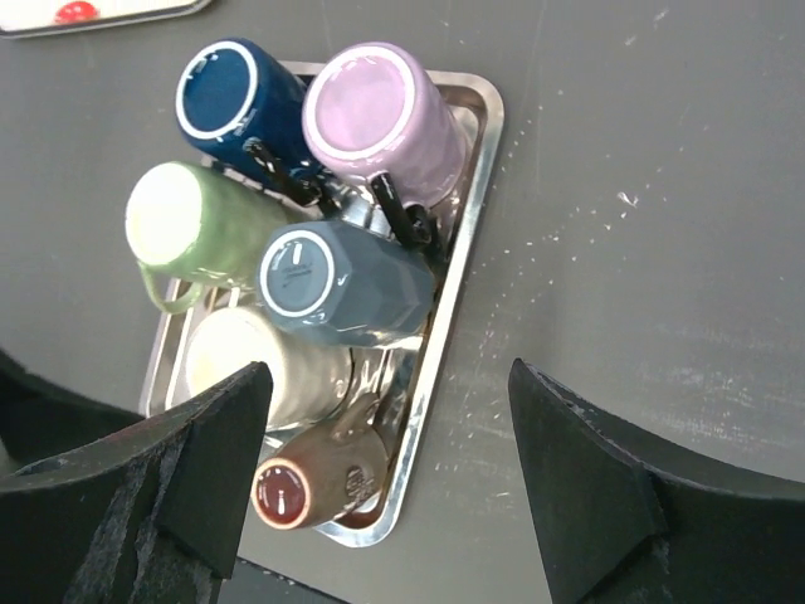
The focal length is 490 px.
With a left-right mirroring error, which side of the gripper would the green mug at [199, 227] show up on in the camera image, right or left?
a) left
b) right
=> b
From the camera's view, which side of the green mug at [199, 227] should you push, left or right, to slide it away from the brown mug at [328, 471]?
a) left
b) right
=> b
Trimming the image from the top edge downward, which of the brown mug at [328, 471] or the green mug at [199, 227] stays visible longer?
a) the green mug
b) the brown mug
=> b
